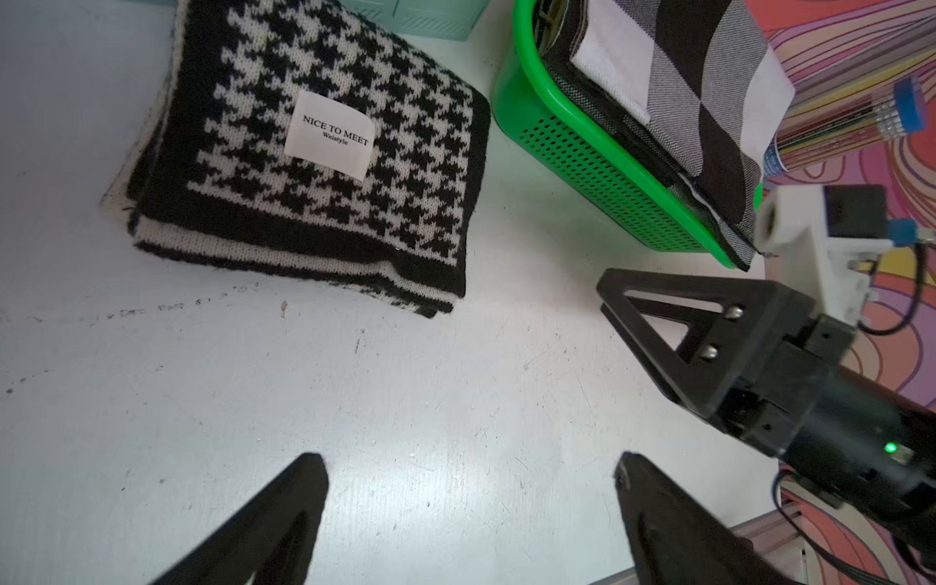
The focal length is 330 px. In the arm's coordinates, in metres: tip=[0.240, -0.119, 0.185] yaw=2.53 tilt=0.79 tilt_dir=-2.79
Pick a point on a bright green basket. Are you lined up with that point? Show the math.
Bright green basket: pixel (597, 167)
Spot straight below the gripper: (353, 394)
Error right in the picture ~ 0.207 m
Error up in the picture ~ 0.192 m
Picture right, in the arm's axes = (cos(yaw), sin(yaw)) = (cos(2.53), sin(2.53)) = (-0.819, 0.574)
Picture up, in the arm's axes = (-sin(yaw), cos(yaw)) = (-0.574, -0.819)
Move = error right * picture right + error up * picture up = 0.207 * (-0.819, 0.574) + 0.192 * (-0.574, -0.819) = (-0.280, -0.038) m
Target = tip + move = (0.240, -0.119) + (-0.280, -0.038) = (-0.040, -0.157) m
Distance to move = sqrt((-0.280)**2 + (-0.038)**2) = 0.283 m
Lined up (within 0.02 m)? 0.283 >= 0.02, so no
